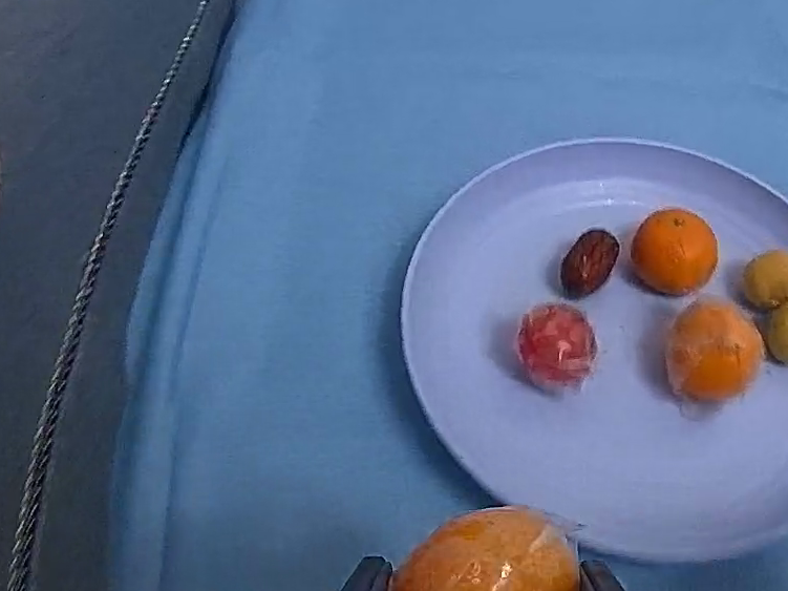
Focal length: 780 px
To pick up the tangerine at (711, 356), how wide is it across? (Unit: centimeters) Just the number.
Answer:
3.8
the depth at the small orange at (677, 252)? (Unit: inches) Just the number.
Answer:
12.6
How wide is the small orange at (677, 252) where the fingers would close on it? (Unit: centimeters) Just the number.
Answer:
3.8
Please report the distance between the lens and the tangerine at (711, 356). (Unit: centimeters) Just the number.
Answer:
28.8
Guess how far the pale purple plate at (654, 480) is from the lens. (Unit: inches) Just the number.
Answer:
11.6
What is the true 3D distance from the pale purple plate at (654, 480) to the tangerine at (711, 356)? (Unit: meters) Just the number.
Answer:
0.052
